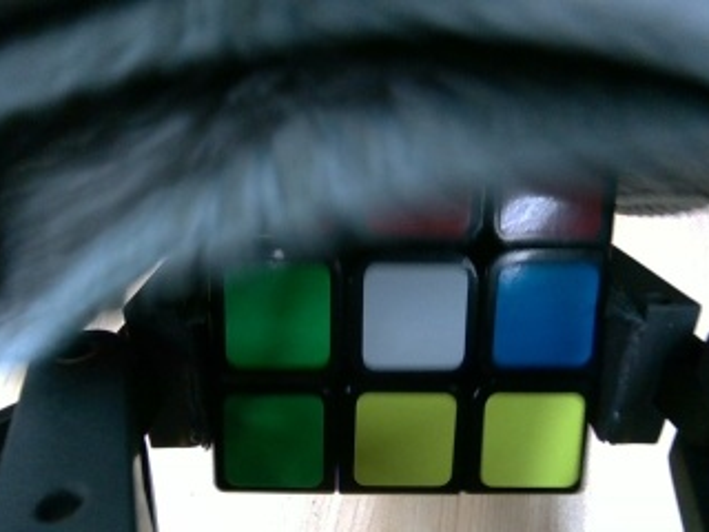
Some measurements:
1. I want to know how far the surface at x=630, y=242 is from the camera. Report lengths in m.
0.170 m.
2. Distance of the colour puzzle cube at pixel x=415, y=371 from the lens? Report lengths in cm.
7.9 cm.
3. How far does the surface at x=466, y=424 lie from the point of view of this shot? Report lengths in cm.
8.1 cm.
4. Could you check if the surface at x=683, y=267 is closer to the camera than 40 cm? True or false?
True.
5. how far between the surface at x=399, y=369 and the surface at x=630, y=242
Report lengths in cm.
13.1 cm.
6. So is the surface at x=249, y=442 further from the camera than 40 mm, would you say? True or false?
True.
